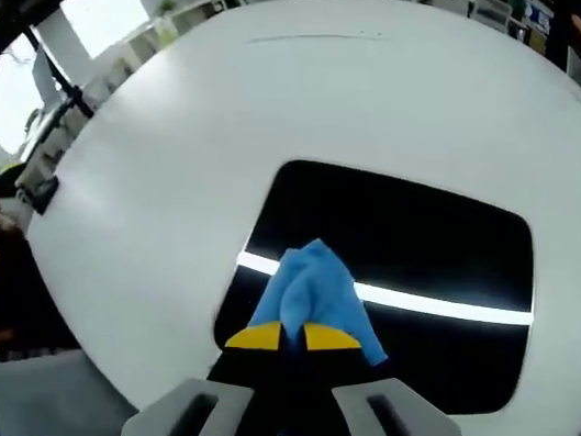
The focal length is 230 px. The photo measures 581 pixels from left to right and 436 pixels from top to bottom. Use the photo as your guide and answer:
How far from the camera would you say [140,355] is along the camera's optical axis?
0.14 metres

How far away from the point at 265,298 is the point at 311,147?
0.14 metres

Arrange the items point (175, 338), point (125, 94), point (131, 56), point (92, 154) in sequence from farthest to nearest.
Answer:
point (131, 56)
point (125, 94)
point (92, 154)
point (175, 338)

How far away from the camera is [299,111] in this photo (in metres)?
0.23

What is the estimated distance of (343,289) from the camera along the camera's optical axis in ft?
0.40

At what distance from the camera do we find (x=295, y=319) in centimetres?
10.6

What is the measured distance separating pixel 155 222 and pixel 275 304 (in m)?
0.15

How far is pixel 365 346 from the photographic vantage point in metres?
0.11

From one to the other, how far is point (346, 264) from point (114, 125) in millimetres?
486

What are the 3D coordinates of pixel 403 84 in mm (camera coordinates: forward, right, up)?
(228, 142, 165)

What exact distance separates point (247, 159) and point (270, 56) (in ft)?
0.79

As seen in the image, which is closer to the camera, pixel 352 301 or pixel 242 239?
pixel 352 301

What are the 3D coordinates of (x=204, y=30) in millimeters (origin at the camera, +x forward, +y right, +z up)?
(575, -291, 665)

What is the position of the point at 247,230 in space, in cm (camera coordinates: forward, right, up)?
(17.3, -3.2, -0.9)

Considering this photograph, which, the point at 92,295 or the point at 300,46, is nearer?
the point at 92,295

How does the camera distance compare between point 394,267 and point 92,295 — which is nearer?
point 394,267

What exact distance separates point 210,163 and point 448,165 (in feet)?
0.74

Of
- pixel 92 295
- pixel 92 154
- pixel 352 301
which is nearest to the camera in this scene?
pixel 352 301

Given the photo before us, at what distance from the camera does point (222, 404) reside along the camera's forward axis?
0.05 m

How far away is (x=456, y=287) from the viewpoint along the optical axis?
0.12 meters

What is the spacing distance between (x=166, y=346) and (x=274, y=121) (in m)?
0.23

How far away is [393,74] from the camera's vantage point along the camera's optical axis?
0.790 feet

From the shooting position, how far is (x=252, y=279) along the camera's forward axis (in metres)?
0.15
